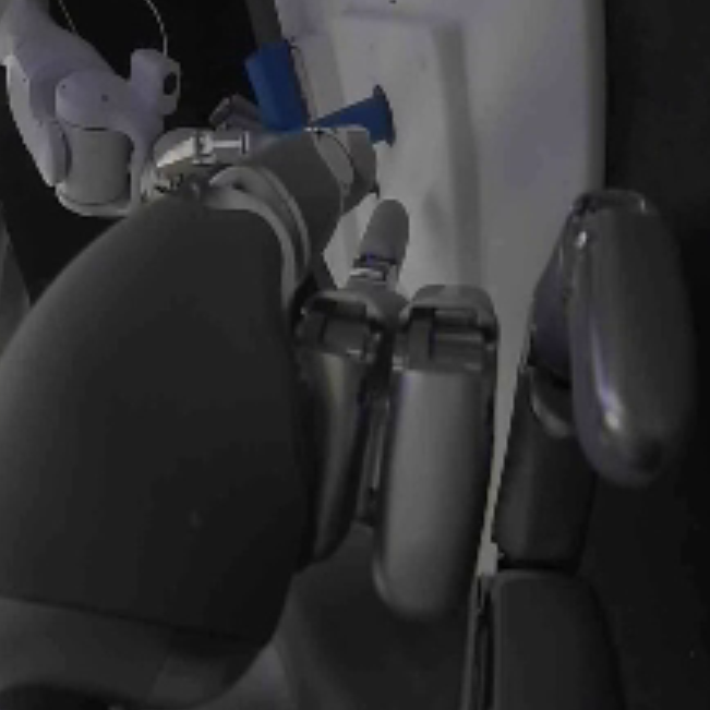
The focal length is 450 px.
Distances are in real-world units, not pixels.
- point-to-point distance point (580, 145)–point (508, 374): 7.0 cm
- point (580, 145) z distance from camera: 7.5 cm
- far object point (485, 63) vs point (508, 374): Point (508, 374)
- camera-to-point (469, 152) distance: 11.3 cm
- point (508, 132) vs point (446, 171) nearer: Point (508, 132)
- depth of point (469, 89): 10.4 cm
